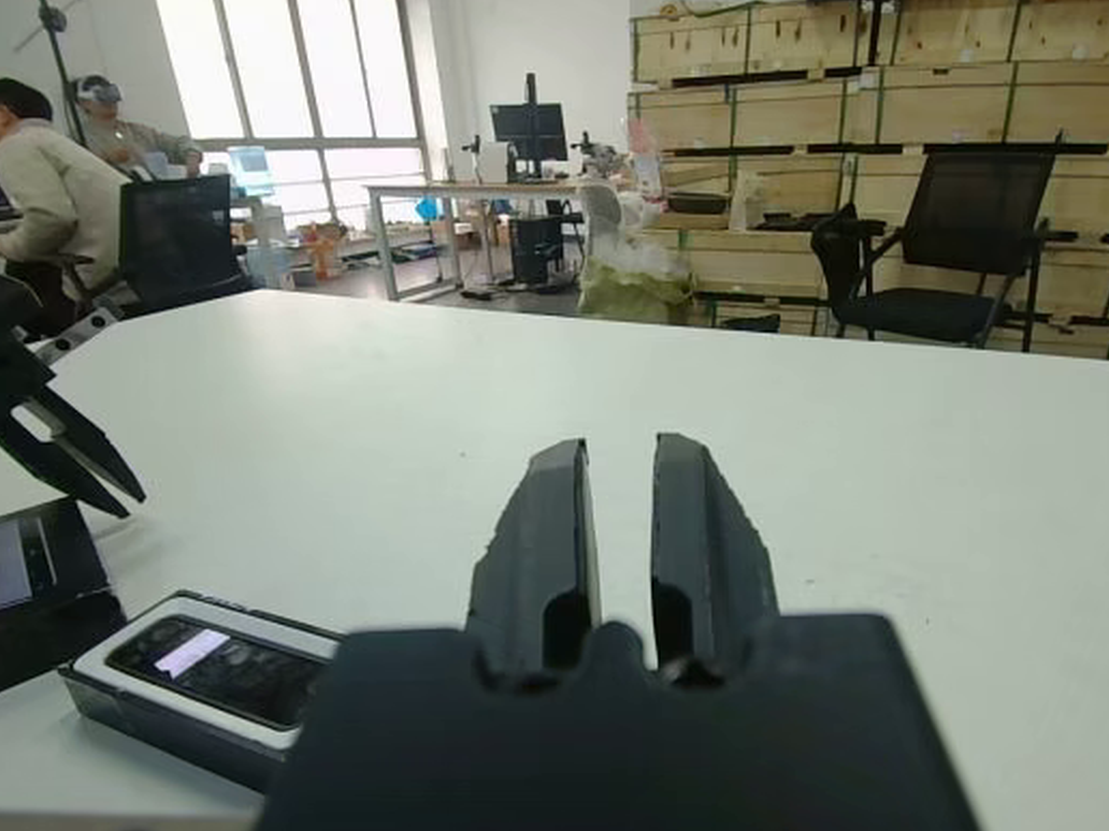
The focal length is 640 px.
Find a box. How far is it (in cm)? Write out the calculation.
Pixel: (138, 690)
Edges: (159, 749), (224, 601)
Span in the image = √((224 − 159)² + (749 − 601)²) = 162 px
True span ≈ 5.5 cm
Distance from the camera = focal length × true span / span in the image = 640 × 5.5 / 162 = 21.7 cm
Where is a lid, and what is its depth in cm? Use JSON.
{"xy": [18, 585], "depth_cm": 25.2}
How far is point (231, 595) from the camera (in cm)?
28.3
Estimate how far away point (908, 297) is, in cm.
222.9
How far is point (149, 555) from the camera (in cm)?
31.5
